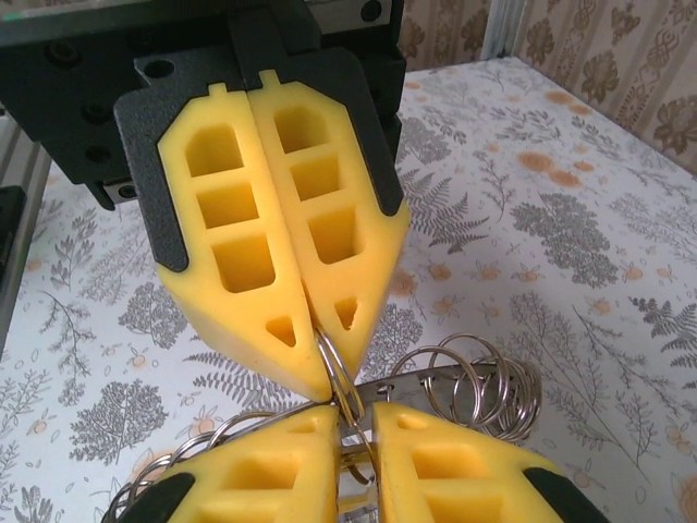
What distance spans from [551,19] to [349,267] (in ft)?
2.52

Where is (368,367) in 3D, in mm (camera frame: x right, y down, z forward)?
(13, 80, 319)

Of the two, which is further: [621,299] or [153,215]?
[621,299]

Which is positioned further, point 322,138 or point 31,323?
point 31,323

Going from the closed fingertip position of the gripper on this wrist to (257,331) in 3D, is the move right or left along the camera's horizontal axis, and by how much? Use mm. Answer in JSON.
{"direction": "left", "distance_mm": 19}

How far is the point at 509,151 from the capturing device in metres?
0.52

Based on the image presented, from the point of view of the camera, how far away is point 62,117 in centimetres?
10.2

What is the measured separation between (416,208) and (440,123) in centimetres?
18.1

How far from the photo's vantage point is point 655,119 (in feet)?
1.80

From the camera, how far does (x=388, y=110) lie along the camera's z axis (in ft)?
0.48

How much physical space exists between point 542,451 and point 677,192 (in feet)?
1.17

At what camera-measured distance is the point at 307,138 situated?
3.80 inches

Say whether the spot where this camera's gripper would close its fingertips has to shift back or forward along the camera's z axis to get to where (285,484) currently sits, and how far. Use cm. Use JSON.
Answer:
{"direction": "back", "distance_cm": 2.1}

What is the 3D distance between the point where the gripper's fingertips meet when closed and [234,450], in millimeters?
31

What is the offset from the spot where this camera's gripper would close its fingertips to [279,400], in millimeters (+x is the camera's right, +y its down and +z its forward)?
(-53, 63, 208)

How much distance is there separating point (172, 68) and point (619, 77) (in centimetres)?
67.1

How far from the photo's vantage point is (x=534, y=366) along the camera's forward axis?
31.8cm

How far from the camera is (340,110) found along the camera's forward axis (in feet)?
0.30

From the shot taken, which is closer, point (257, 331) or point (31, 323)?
point (257, 331)

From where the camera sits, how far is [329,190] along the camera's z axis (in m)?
0.10

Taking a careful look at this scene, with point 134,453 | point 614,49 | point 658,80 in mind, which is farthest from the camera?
point 614,49

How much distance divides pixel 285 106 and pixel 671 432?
336mm

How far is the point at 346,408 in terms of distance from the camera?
8.5cm

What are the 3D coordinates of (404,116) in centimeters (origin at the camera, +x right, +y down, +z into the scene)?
(7.2, -19.7, 57.8)

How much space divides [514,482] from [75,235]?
47.1cm

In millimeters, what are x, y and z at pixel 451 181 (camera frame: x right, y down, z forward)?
(111, -89, 475)

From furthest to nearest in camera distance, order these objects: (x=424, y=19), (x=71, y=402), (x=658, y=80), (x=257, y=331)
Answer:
(x=424, y=19)
(x=658, y=80)
(x=71, y=402)
(x=257, y=331)
